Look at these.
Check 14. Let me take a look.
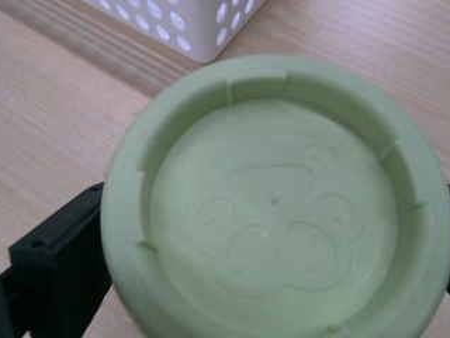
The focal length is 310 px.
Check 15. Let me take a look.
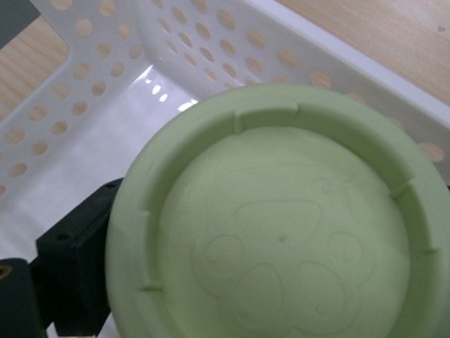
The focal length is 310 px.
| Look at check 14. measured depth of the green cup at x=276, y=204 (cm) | 7 |
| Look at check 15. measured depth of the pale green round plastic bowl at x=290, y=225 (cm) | 7 |
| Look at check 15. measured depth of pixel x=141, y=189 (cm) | 7 |
